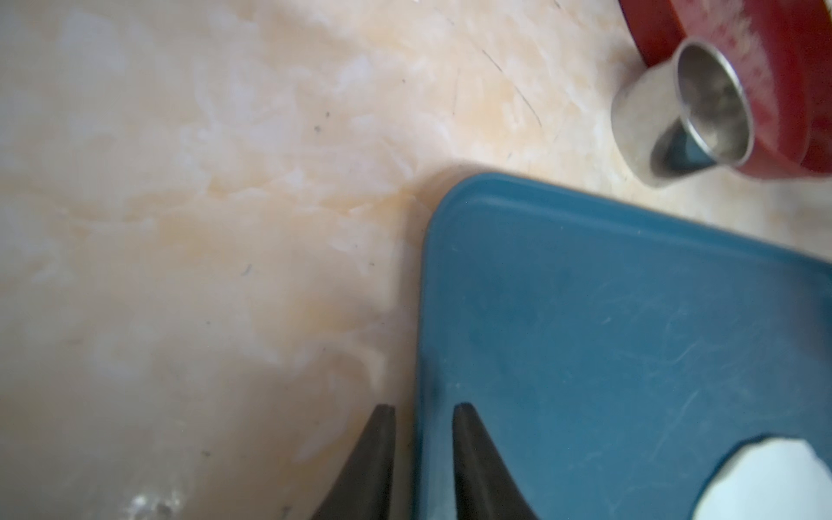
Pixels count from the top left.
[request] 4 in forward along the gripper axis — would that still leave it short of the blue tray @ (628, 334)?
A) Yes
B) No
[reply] B
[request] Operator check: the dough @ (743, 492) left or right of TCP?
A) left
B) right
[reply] B
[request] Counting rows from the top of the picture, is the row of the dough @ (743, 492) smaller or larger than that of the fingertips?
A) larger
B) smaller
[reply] A
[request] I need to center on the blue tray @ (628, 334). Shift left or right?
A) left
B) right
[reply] B
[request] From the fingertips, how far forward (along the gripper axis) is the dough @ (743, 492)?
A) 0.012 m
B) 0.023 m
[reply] B
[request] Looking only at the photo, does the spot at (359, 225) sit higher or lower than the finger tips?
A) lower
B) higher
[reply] B
